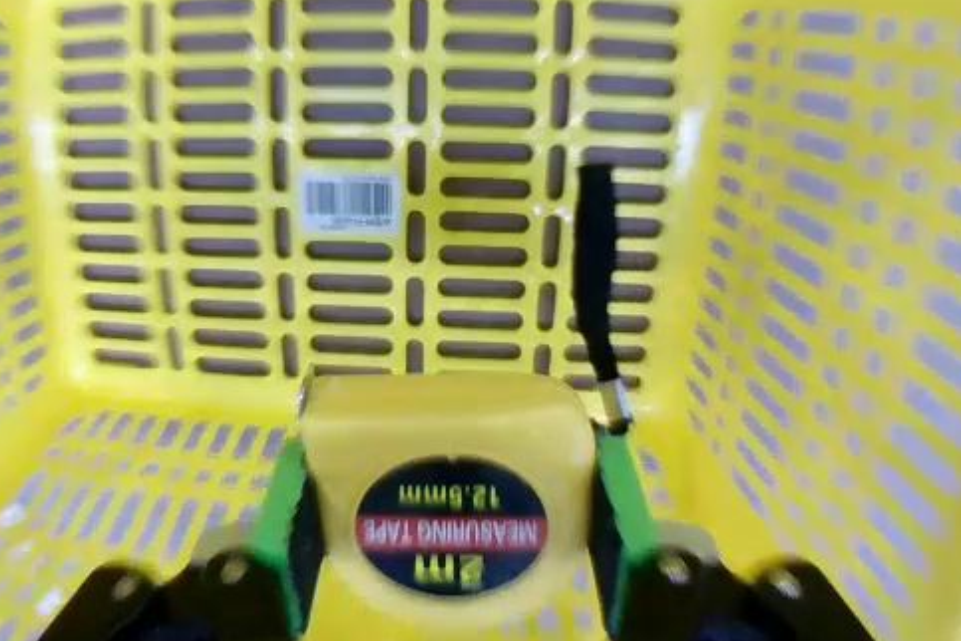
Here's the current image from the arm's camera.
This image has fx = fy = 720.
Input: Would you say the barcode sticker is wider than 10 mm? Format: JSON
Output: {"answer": true}
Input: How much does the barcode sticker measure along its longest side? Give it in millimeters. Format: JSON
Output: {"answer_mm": 38}
